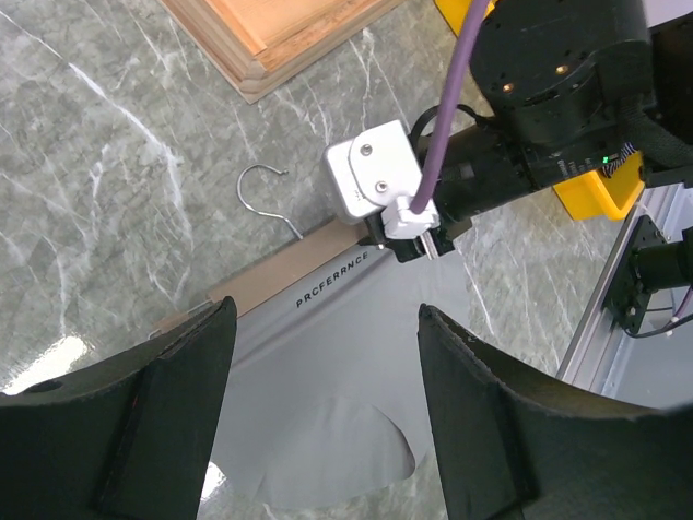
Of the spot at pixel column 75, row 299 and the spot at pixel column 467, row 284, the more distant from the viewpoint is the spot at pixel column 467, row 284.
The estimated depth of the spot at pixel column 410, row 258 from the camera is 11 inches.
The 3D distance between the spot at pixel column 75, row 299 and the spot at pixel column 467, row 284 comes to 14 inches.
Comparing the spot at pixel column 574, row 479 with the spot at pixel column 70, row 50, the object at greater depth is the spot at pixel column 70, row 50.
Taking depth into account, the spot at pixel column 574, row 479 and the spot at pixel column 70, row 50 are 16 inches apart.
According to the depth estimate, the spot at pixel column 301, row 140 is 16 inches from the camera.
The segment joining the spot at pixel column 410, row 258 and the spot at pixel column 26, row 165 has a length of 10 inches.
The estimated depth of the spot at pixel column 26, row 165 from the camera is 11 inches.
